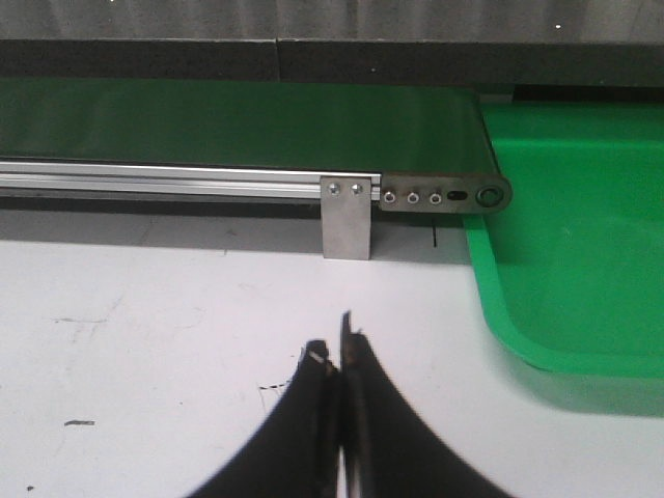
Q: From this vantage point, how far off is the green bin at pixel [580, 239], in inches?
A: Approx. 14.9 inches.
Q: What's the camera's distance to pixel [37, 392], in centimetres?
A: Approx. 28.1 centimetres.
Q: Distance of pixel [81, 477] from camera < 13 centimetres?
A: No.
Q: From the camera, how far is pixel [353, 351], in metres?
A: Approx. 0.104 metres.
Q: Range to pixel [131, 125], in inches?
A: Approx. 15.1 inches.
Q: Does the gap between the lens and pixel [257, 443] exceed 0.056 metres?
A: Yes.
